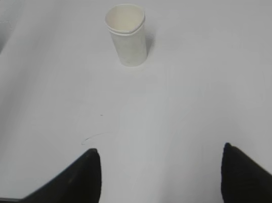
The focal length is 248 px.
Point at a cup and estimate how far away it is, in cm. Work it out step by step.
Pixel: (127, 34)
Endpoints: (111, 36), (144, 34)
Span in the image = sqrt((144 - 111)**2 + (36 - 34)**2) = 33 px
True span ~ 5.7 cm
Depth = focal length * true span / span in the image = 248 * 5.7 / 33 = 42.8 cm
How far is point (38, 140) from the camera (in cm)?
39.1
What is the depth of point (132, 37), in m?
0.406
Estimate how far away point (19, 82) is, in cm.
46.4
